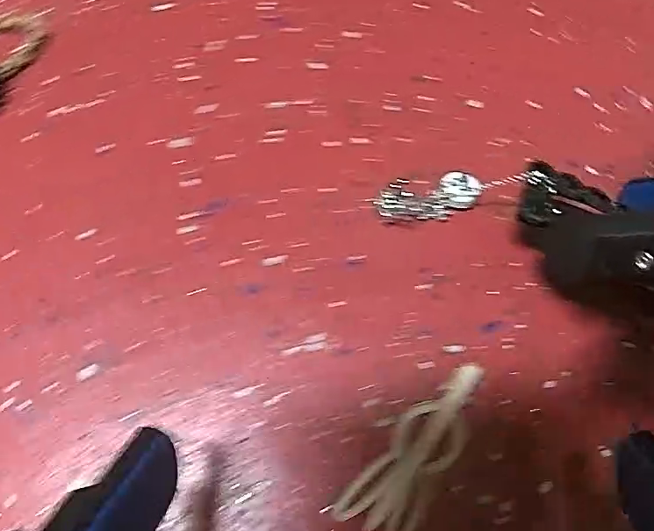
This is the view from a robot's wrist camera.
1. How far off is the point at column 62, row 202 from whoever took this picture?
17.3 cm
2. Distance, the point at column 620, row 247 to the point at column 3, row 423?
18.3 cm
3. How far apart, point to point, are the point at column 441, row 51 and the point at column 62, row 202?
15.7 cm
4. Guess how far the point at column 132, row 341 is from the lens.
15.2 cm
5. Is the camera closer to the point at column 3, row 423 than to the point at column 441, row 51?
Yep
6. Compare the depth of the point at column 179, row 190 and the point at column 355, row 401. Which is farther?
The point at column 179, row 190
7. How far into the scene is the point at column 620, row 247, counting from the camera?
12.3 cm
